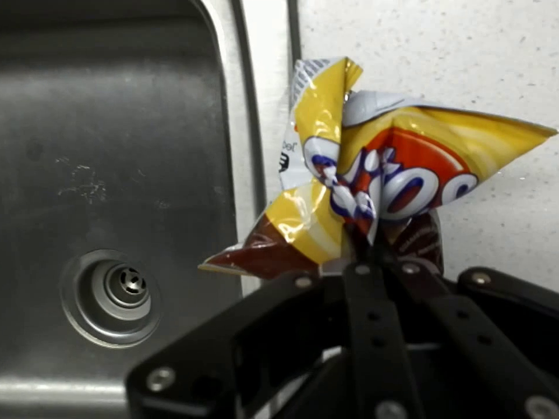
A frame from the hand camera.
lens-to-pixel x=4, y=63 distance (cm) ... 41.6
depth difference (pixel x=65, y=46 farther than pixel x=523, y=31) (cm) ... 15.4
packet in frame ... yes
